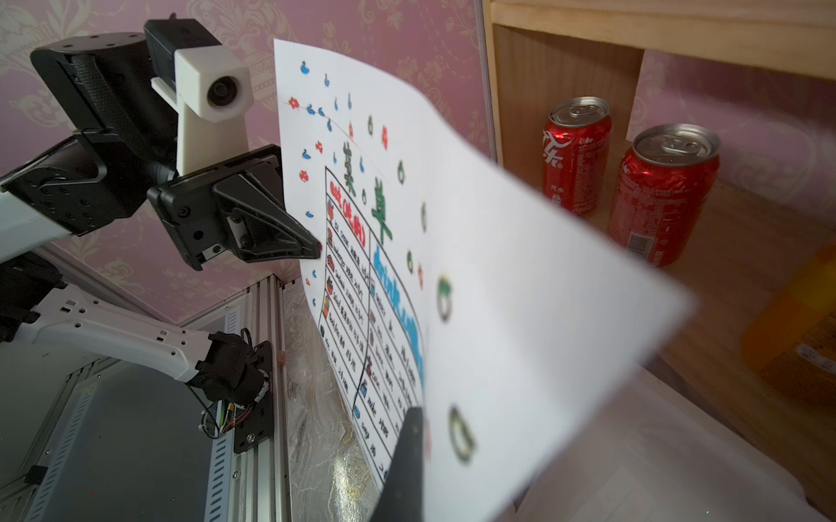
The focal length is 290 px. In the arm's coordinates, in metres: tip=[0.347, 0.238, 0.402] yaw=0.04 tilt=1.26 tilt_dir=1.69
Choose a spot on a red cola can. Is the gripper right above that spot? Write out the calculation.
Red cola can: pixel (672, 160)
Spot straight below the gripper: below the picture
Error right in the picture ≈ 0.184 m
Error up in the picture ≈ 0.177 m
Picture right, in the arm's axes = (cos(yaw), sin(yaw)) = (cos(0.04), sin(0.04)) = (0.999, 0.040)
Picture up, in the arm's axes = (-sin(yaw), cos(yaw)) = (-0.040, 0.999)
Move = error right × picture right + error up × picture up = 0.184 × (0.999, 0.040) + 0.177 × (-0.040, 0.999) = (0.177, 0.184) m
Target = tip + move = (0.347, 0.238) + (0.177, 0.184) = (0.524, 0.422) m
Distance to move = √(0.177² + 0.184²) = 0.255 m
Lined up (within 0.02 m)? 0.255 ≥ 0.02, so no
